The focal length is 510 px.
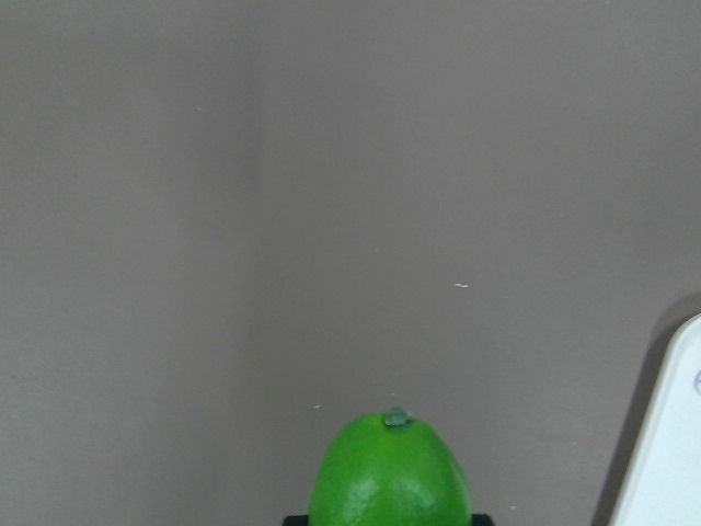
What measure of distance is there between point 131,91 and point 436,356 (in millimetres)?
267

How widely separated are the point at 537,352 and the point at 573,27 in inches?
8.25

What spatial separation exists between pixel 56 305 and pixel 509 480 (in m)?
0.341

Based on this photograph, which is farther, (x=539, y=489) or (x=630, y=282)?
(x=539, y=489)

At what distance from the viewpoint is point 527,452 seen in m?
0.358

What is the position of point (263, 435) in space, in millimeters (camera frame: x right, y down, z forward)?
(-62, 121, 362)

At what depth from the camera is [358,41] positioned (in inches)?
12.64

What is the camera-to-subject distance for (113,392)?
1.186ft

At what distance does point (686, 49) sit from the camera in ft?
1.035

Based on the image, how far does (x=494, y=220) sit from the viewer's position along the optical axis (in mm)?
335

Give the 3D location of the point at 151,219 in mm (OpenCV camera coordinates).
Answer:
(-134, -31, 342)

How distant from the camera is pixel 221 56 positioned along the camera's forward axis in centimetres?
32.5

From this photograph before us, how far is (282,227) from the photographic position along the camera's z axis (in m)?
0.340

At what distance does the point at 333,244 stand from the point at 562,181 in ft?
0.506

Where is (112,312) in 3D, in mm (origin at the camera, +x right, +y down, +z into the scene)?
(-165, 32, 353)

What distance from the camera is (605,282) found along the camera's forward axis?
13.33 inches

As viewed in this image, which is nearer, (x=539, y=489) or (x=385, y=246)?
(x=385, y=246)

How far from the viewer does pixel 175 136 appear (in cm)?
33.3

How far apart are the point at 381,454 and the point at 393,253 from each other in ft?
0.681

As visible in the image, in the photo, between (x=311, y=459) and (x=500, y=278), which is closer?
(x=500, y=278)

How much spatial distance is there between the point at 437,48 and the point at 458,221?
0.110 meters
